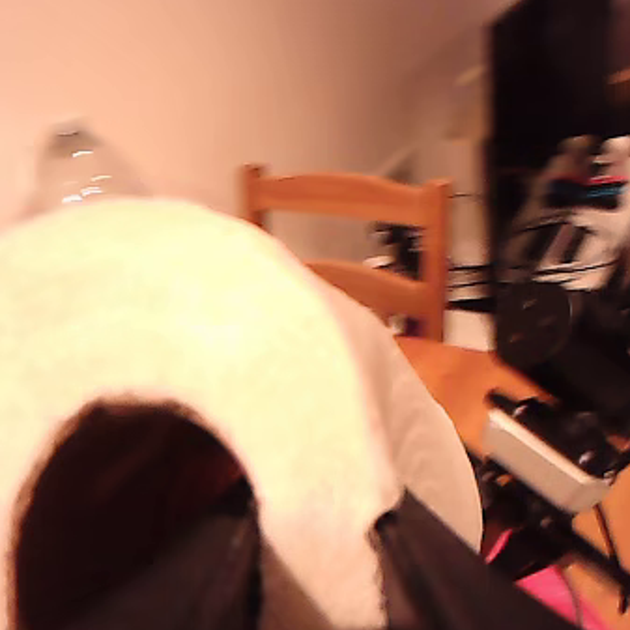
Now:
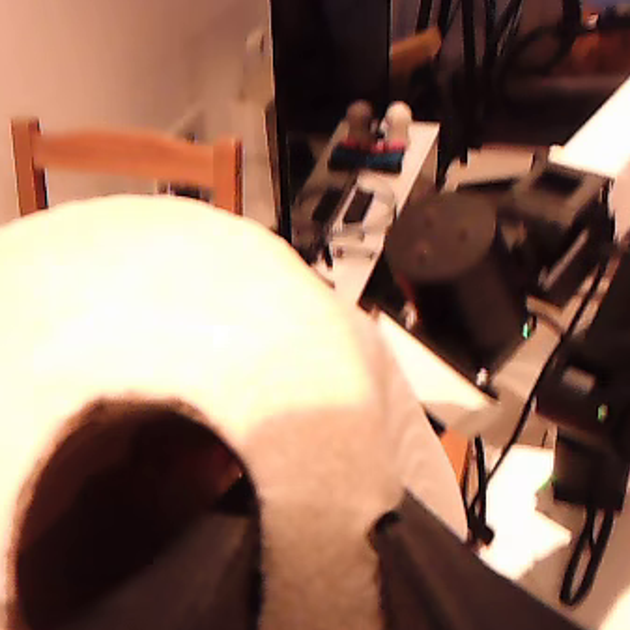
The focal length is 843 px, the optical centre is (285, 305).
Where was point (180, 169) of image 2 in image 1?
[389, 209]
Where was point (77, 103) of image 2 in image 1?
[296, 148]
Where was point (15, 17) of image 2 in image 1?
[245, 73]
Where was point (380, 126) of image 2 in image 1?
[595, 160]
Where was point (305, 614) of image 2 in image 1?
moved
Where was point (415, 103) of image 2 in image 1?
out of view
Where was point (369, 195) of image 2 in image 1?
[584, 230]
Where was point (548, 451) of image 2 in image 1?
out of view
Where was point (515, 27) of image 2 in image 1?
out of view
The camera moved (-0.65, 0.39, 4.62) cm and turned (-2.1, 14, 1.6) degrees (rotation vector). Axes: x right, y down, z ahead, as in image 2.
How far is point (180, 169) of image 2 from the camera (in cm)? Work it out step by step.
In image 1: (389, 209)
Lens distortion: small
Corrected for the turn = (389, 209) rotated by (2.1, -14, -1.6) degrees = (179, 177)
Disparity in y = 177 − 169 = 8 px, too small to triangulate
Depth by eye ≈ 109.7 cm
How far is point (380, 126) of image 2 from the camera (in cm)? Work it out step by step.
In image 1: (595, 160)
Lens distortion: small
Corrected for the turn = (595, 160) rotated by (2.1, -14, -1.6) degrees = (373, 131)
Disparity in x = 373 − 380 = -7 px, too small to triangulate
Depth by eye ≈ 236.6 cm
